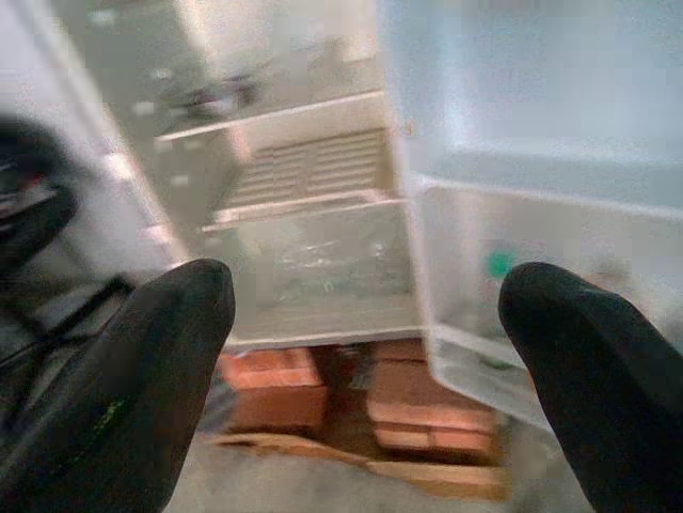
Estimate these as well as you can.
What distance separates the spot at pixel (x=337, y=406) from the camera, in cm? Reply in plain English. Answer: Along the camera's viewing axis, the spot at pixel (x=337, y=406) is 97.0 centimeters out.
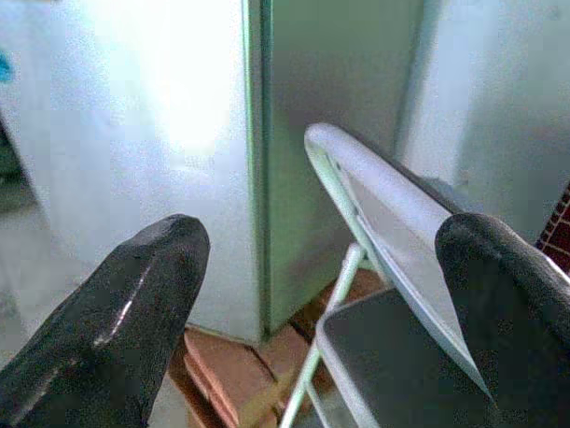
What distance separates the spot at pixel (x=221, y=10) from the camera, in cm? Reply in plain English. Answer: Along the camera's viewing axis, the spot at pixel (x=221, y=10) is 42.4 centimeters out.
